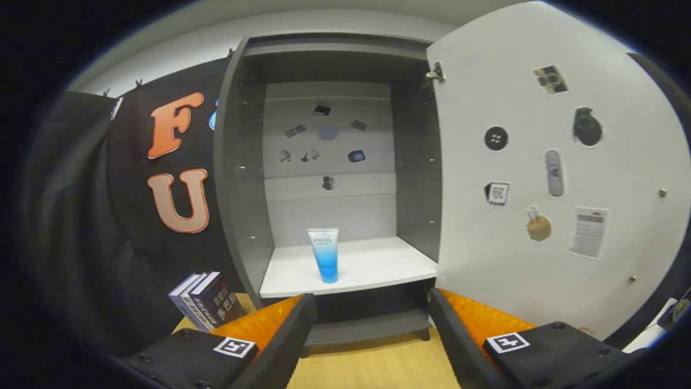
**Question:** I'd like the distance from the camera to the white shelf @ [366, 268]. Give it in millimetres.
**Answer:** About 481mm

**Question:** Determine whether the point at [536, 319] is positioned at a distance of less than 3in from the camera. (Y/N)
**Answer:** N

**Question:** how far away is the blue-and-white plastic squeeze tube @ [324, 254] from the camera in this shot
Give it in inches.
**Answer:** About 15.7in

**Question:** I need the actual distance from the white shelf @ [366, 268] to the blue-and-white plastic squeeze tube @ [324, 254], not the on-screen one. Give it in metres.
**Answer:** About 0.128m

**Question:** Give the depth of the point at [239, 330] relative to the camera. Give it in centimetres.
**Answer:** About 8.8cm

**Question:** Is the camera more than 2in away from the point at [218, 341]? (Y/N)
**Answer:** Y

